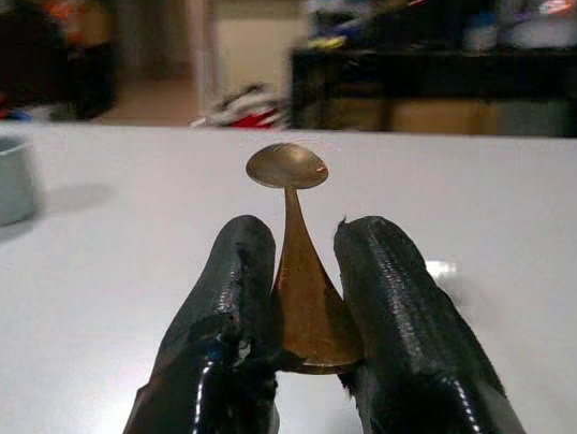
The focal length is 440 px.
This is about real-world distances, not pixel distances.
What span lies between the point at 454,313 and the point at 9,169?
1.524ft

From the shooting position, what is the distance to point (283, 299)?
0.285ft

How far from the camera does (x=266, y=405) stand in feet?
0.224

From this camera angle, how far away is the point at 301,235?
10.6cm

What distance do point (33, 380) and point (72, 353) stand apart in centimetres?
2.5

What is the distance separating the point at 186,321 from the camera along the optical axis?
6.7 cm

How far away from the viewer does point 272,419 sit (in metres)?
0.072

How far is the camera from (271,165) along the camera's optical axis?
5.51 inches

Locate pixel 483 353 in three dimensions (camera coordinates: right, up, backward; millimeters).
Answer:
(28, -19, -64)

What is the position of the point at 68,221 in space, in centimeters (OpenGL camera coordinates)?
(-22.5, -0.5, -43.4)

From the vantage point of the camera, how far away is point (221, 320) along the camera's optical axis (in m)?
0.064

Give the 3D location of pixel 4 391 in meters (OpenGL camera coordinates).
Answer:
(-0.167, -0.102, -0.253)

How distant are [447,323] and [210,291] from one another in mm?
37

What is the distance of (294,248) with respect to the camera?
0.102 metres

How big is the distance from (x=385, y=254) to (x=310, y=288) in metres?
0.020

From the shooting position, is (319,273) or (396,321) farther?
(319,273)

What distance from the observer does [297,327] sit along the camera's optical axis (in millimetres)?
82

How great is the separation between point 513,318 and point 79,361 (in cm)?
29.3

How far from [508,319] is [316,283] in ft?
0.888
